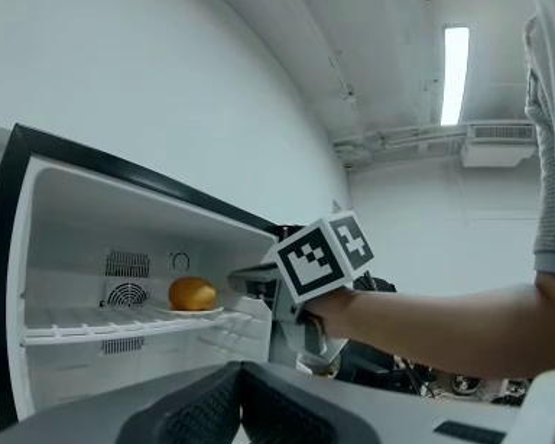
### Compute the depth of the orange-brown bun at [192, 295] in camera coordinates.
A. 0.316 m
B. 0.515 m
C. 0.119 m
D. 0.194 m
A.

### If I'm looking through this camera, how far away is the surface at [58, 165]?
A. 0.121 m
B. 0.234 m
A.

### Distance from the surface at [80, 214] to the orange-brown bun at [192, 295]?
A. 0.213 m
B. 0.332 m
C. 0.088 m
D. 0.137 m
A.

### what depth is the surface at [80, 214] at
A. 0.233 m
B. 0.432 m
A.

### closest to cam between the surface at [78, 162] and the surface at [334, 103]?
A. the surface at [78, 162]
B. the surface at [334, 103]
A.

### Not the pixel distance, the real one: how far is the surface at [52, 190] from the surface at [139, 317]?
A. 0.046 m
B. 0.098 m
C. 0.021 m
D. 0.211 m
D.

